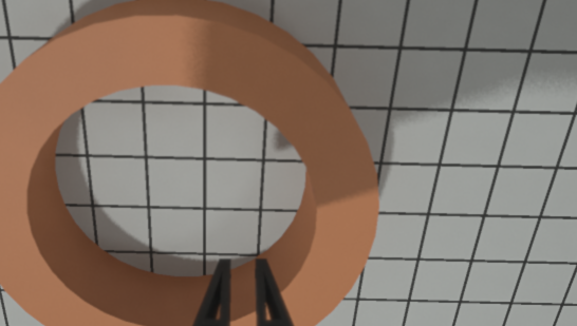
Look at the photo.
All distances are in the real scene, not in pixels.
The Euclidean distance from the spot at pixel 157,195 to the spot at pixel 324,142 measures six centimetres.
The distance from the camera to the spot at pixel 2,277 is fourteen centimetres.
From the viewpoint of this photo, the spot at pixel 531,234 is eighteen centimetres away.
